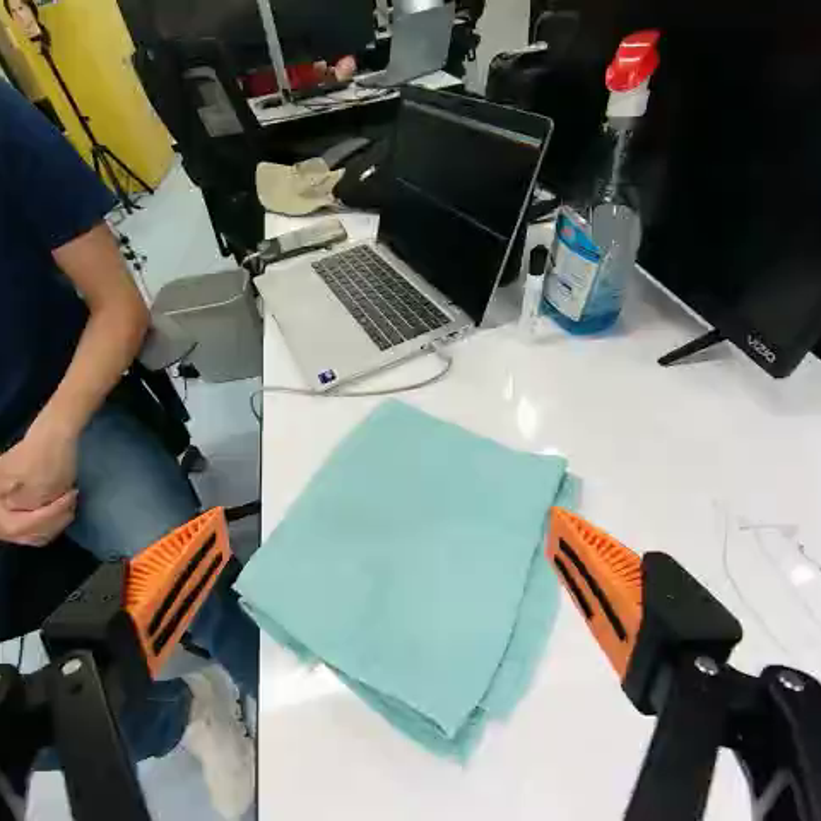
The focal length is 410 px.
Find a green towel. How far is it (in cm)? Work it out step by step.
Position in the image: (406, 577)
Opposite edges: (347, 681), (513, 452)
Size in the image = √((513 - 347)² + (681 - 452)²) = 283 px
True size ≈ 23.0 cm
Distance = focal length · true size / size in the image = 410 · 23.0 / 283 = 33.3 cm
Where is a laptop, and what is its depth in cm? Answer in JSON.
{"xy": [356, 308], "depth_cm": 56.9}
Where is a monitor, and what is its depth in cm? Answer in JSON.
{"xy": [459, 197], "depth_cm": 51.4}
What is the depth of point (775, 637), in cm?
26.7
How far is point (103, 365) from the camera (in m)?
0.636
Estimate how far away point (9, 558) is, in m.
0.625
